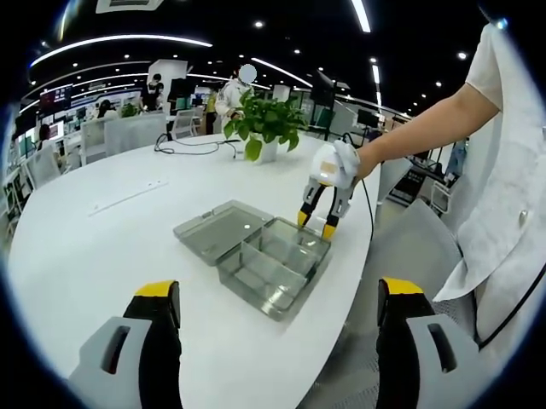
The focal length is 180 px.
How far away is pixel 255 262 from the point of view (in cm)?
26.1

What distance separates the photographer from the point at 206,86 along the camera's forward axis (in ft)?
14.124

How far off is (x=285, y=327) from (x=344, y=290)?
0.395 ft

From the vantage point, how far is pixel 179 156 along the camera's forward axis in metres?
0.715

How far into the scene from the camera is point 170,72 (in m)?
3.238

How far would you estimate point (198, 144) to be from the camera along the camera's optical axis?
93.7 cm

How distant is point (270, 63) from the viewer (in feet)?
13.253

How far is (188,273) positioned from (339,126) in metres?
5.314

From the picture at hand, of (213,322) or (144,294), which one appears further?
(213,322)

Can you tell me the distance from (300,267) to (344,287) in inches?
3.34

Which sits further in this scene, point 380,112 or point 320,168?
point 380,112

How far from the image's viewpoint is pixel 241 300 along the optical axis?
22.5 cm

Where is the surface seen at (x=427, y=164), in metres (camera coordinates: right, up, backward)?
(2.606, 0.668, -2.238)

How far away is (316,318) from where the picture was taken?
21.4 cm

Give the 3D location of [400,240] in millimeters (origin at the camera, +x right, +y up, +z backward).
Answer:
(244, -74, -289)

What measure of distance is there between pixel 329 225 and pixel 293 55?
5084 mm

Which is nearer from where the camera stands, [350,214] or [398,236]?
[398,236]

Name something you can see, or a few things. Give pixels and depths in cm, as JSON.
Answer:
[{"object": "box", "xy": [268, 261], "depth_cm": 24.5}]
